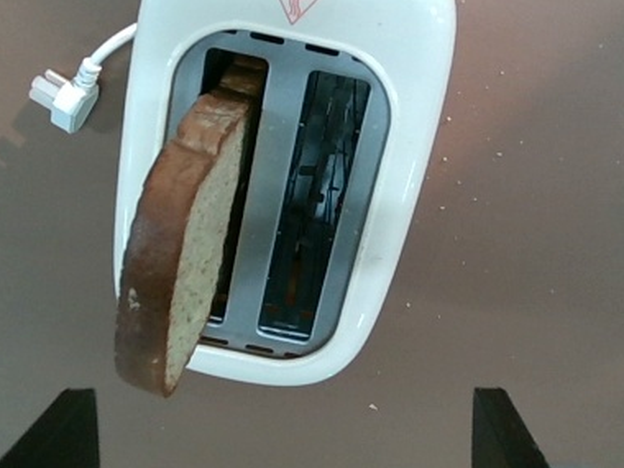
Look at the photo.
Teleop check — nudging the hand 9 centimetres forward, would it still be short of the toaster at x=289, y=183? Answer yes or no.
yes
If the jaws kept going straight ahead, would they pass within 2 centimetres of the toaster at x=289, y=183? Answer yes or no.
no
